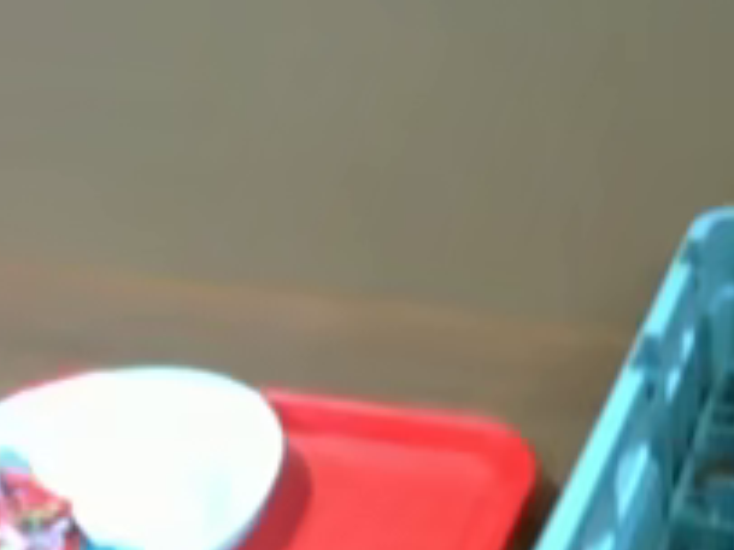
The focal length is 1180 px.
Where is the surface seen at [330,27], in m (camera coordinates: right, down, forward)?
(-0.018, -0.139, 0.670)

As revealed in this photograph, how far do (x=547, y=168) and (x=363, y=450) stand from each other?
0.601ft

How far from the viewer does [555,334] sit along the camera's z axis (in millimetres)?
677

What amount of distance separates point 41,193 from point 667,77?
1.438 ft

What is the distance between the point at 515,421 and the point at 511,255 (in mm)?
117

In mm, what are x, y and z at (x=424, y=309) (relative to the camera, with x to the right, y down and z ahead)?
(38, 21, 725)

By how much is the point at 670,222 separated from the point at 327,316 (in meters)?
0.221

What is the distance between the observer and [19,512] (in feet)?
1.806

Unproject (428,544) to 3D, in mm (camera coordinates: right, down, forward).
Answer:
(29, 117, 524)

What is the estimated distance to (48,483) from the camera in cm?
55.5

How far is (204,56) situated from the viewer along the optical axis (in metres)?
0.719

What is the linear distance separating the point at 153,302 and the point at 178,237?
0.046 metres

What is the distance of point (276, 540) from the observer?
542mm

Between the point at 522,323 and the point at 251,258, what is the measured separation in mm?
186

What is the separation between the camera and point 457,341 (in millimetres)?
684

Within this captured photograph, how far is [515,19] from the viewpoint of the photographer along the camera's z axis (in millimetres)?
615

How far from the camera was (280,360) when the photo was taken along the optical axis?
2.280 ft

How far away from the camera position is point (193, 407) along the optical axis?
62.0 centimetres
